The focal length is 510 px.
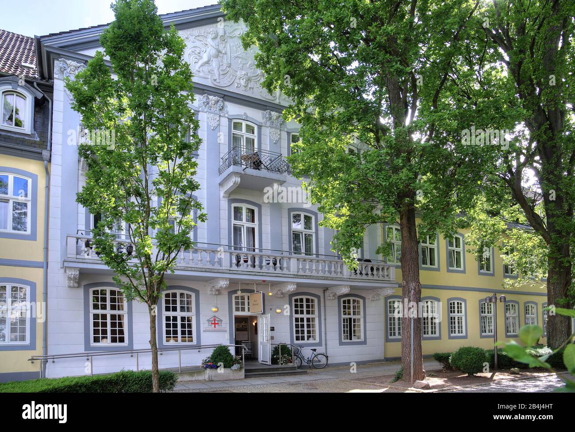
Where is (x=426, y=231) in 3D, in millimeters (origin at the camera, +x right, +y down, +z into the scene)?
(4252, 460, 15562)

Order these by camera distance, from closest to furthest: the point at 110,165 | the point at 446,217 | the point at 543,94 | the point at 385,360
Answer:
1. the point at 110,165
2. the point at 446,217
3. the point at 543,94
4. the point at 385,360

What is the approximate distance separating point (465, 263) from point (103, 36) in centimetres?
2531

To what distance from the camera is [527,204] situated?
824 inches

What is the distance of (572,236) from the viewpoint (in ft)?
62.7

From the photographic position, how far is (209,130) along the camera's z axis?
21.0m

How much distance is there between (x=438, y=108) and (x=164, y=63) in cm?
853

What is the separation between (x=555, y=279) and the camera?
67.9 ft

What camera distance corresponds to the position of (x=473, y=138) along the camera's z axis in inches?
619

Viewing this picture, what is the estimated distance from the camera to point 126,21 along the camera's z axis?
10.4 m

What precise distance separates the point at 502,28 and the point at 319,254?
1158cm

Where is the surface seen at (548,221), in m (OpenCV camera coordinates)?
(10.68, 0.24, 20.86)

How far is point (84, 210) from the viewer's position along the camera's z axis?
58.5 feet

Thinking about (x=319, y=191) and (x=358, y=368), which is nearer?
(x=319, y=191)

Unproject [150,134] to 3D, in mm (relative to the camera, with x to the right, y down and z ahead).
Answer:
(-3338, -1995, 12414)

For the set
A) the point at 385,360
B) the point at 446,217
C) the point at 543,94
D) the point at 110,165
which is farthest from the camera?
the point at 385,360

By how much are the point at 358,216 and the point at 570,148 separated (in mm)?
9235

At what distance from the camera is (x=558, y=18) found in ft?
58.4

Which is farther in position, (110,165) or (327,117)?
(327,117)

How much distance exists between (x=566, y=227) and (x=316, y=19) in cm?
1221

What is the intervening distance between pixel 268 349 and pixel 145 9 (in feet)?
46.4

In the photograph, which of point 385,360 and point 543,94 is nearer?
point 543,94

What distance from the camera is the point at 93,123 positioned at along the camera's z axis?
33.9 ft
